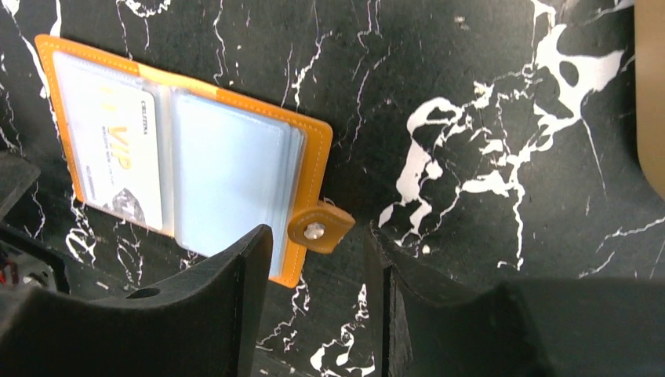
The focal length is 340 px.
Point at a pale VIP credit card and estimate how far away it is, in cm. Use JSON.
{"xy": [109, 106], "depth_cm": 17.4}
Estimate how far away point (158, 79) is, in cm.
16.1
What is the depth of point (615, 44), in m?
0.11
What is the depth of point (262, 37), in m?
0.14
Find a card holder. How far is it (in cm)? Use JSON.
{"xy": [194, 160], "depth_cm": 17.4}
